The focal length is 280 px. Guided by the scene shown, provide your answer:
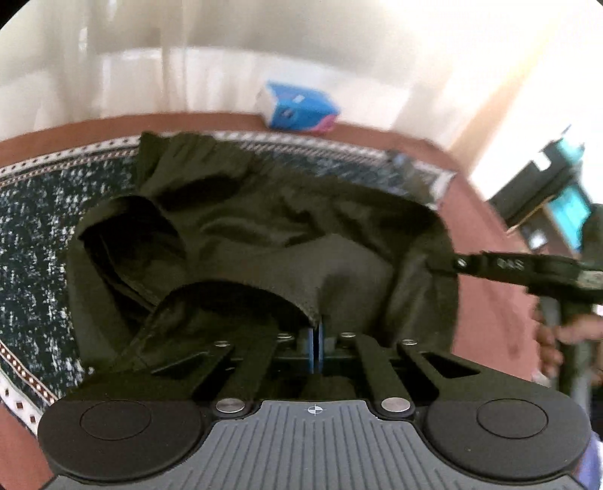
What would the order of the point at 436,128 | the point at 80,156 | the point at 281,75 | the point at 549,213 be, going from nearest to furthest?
1. the point at 80,156
2. the point at 281,75
3. the point at 436,128
4. the point at 549,213

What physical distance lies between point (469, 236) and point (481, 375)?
1.636 feet

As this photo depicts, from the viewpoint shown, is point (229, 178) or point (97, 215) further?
point (229, 178)

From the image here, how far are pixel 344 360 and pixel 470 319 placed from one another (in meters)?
0.360

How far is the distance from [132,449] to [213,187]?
0.277 meters

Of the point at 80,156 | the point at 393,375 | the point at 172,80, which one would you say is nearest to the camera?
the point at 393,375

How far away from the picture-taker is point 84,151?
0.890 feet

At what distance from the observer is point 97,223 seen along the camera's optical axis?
17.4 centimetres

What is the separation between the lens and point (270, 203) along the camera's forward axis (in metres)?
0.316

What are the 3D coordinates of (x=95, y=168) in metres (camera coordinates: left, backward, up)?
(0.274, -0.266, 0.108)

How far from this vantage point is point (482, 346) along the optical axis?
1.122 ft

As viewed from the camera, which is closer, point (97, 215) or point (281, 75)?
point (97, 215)

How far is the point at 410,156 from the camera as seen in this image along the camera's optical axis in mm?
552

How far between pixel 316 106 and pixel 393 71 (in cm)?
21.9

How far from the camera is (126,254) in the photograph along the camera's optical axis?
0.207 metres

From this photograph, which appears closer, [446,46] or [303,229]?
[303,229]

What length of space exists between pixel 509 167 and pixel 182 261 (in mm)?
1111

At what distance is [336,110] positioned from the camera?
0.448m

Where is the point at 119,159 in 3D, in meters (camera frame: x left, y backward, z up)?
(0.250, -0.287, 0.123)

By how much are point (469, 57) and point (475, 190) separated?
348 mm

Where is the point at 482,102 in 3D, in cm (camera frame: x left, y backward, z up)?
(-49.7, -61.8, 44.0)

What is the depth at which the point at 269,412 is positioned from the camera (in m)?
0.056

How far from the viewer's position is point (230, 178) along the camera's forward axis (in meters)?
0.289
